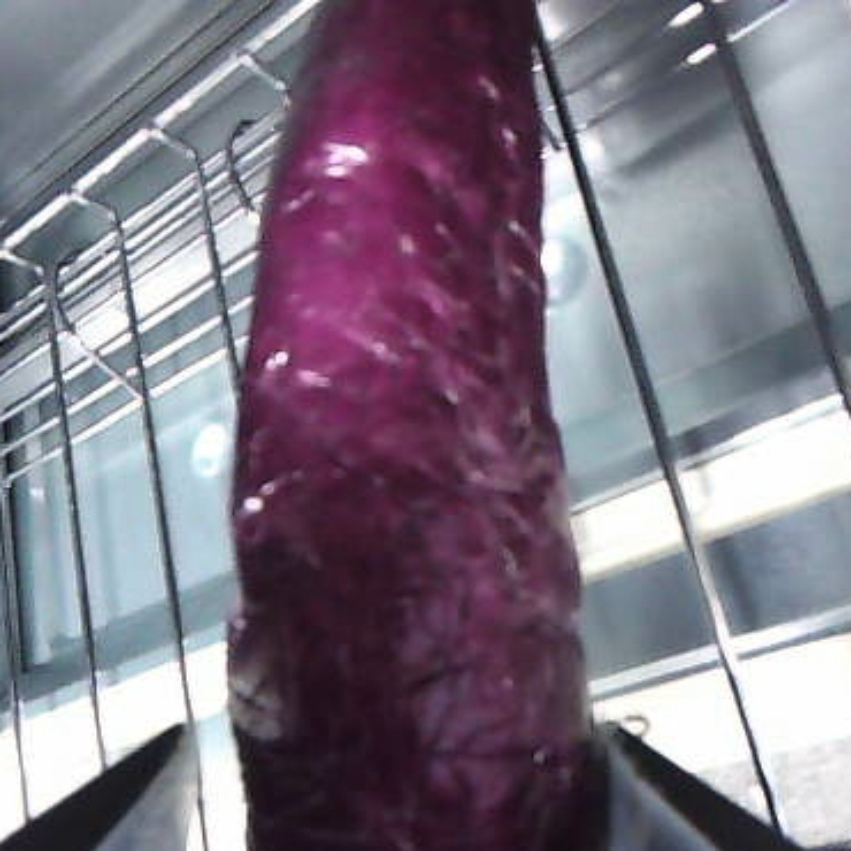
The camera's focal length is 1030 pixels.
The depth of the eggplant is 10.8 centimetres.
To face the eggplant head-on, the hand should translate 0.0 centimetres to the left and 3.0 centimetres up.
